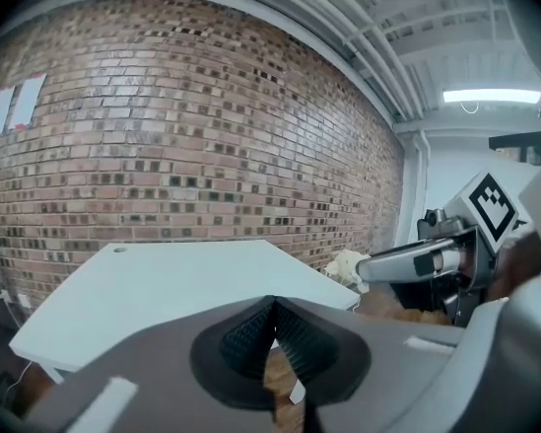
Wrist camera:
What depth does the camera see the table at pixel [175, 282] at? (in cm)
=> 34.7 centimetres from the camera.
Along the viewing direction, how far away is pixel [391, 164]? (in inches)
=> I'd say 72.9 inches.
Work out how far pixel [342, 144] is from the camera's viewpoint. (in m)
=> 1.157 metres from the camera.
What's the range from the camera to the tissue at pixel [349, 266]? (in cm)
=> Somewhere near 15.3 centimetres.
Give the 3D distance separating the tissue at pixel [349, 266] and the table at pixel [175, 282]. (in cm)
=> Roughly 41.9 centimetres in a straight line.
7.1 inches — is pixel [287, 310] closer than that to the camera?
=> yes
